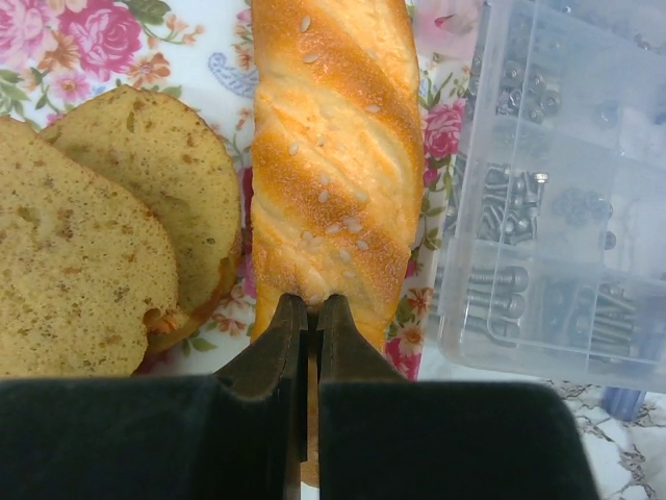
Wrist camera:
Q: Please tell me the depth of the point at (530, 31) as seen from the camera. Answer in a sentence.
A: From the lens, the point at (530, 31) is about 7.2 in away.
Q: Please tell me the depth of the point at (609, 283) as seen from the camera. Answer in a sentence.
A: From the lens, the point at (609, 283) is about 7.9 in away.
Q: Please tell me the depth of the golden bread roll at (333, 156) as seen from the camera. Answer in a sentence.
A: From the lens, the golden bread roll at (333, 156) is about 5.1 in away.
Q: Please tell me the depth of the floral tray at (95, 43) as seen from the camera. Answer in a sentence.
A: From the lens, the floral tray at (95, 43) is about 6.4 in away.
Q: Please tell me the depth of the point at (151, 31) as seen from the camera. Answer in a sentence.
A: From the lens, the point at (151, 31) is about 6.6 in away.
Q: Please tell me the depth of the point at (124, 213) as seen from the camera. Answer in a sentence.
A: From the lens, the point at (124, 213) is about 4.6 in away.
